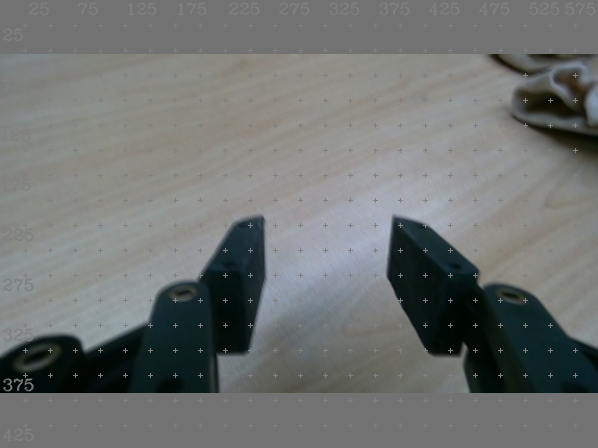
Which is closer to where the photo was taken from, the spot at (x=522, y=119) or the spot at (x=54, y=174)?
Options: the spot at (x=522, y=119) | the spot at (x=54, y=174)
the spot at (x=54, y=174)
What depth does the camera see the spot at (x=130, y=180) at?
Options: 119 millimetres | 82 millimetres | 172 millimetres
172 millimetres
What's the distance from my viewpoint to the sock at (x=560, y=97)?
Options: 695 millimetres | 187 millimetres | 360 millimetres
187 millimetres
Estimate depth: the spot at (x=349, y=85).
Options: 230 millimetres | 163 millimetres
230 millimetres
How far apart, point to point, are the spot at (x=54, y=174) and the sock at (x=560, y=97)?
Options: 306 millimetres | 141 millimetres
306 millimetres
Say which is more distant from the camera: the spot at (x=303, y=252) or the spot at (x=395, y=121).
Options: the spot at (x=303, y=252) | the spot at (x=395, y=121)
the spot at (x=395, y=121)
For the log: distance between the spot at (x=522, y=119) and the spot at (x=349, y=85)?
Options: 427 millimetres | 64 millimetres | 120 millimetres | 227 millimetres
120 millimetres
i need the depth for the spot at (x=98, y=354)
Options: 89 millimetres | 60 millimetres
60 millimetres
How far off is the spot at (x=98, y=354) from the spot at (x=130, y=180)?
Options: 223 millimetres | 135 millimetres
135 millimetres
